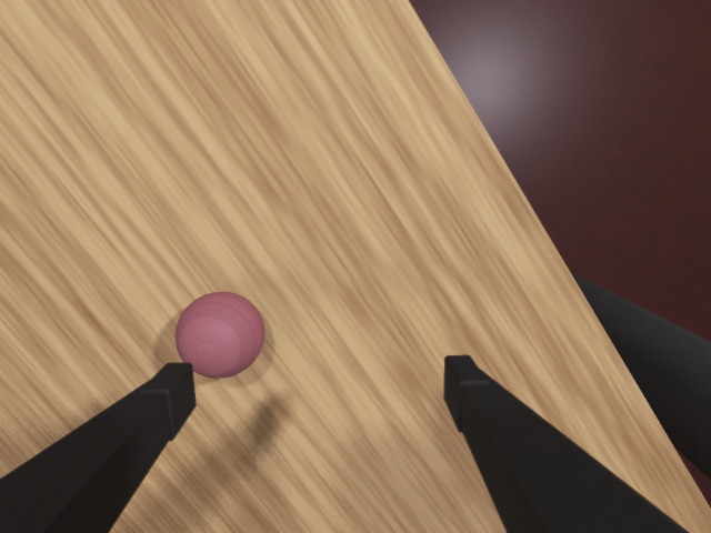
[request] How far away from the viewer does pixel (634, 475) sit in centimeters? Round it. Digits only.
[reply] 25
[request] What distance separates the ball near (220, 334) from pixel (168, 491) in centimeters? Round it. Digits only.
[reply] 14
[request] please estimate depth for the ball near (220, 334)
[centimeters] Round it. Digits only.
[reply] 20
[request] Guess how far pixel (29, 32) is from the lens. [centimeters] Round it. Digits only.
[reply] 21
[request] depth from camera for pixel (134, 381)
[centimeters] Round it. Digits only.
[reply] 25
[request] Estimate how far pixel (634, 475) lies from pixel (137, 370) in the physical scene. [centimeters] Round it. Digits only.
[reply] 29
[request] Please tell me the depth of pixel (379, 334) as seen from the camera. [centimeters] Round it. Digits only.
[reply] 24
